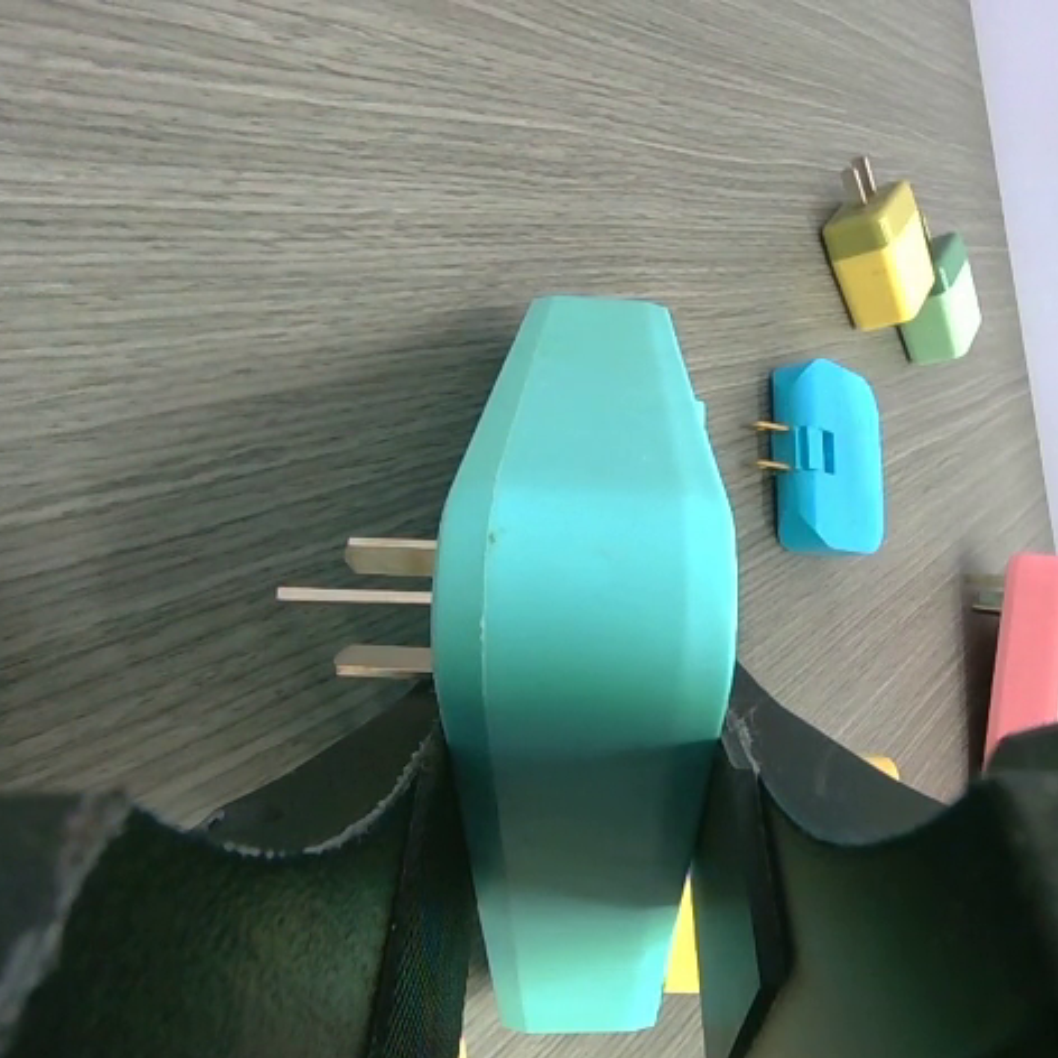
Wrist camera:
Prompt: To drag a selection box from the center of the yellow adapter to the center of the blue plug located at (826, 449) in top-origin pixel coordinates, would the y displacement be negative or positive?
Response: positive

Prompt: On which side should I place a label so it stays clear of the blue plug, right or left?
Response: left

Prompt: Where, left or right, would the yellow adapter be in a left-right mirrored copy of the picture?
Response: left

